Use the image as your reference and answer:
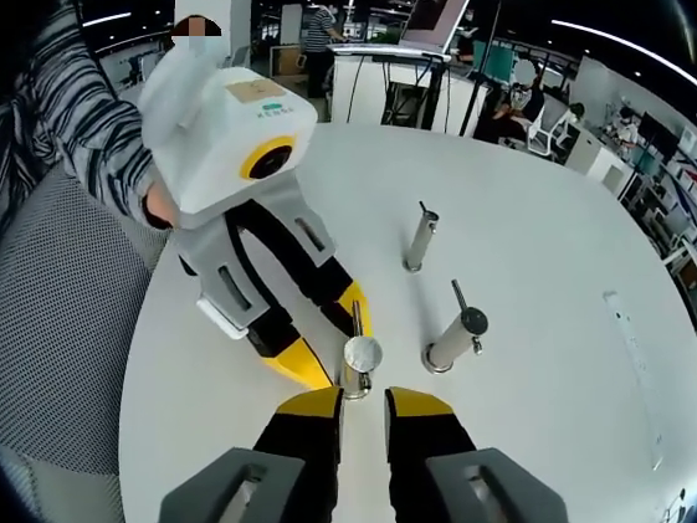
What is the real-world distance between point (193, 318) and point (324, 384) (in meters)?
0.133

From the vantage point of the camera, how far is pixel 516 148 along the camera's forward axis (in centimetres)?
182.9

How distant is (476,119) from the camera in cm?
169.9

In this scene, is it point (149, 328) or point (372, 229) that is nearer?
point (149, 328)

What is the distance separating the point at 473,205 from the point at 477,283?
0.143 meters

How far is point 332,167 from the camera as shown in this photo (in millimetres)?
364

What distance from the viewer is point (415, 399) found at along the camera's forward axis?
0.088m

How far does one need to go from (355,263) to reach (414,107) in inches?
101.08

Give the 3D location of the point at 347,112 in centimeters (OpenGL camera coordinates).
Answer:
(-1.2, 114.5, -179.4)

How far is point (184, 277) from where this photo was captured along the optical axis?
0.222 metres

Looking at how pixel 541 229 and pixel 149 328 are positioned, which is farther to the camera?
pixel 541 229

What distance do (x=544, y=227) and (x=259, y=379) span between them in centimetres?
42.3

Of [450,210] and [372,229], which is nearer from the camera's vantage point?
[372,229]

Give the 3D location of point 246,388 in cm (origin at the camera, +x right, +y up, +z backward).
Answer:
(-7.4, -9.0, -16.4)

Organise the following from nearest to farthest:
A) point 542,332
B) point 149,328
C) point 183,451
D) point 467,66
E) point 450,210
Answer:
point 183,451
point 149,328
point 542,332
point 450,210
point 467,66

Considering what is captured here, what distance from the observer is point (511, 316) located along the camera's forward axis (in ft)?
0.715

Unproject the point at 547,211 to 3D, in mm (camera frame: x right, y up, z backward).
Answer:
(345, 91, -358)

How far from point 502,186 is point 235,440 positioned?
0.490 metres

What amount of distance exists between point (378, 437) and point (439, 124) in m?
2.095

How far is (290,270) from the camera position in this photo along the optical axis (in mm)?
166

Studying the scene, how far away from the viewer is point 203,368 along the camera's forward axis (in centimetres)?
16.9

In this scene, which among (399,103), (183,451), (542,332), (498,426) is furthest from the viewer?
(399,103)

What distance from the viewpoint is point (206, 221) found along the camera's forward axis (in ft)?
0.404
